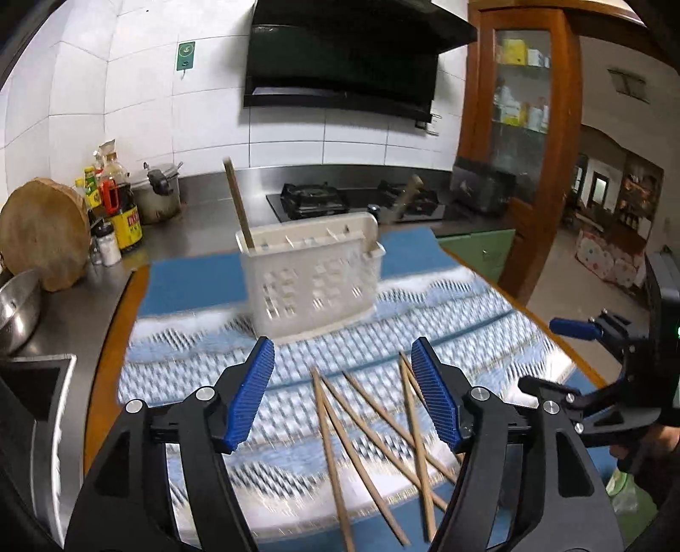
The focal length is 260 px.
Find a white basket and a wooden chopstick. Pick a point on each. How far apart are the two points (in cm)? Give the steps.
White basket: pixel (313, 274), depth ≈ 31.4 cm
Wooden chopstick: pixel (336, 393), depth ≈ 28.4 cm
Difference in the image plane ≈ 14.2 cm
Depth difference = 31.4 − 28.4 = 3.0 cm
Distance = √(difference in the image plane² + depth difference²) = √(14.2² + 3.0²) = 14.5 cm
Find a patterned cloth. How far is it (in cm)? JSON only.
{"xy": [473, 328], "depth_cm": 38.9}
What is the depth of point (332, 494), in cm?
18.2
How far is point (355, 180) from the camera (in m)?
1.19
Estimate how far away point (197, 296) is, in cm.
40.9
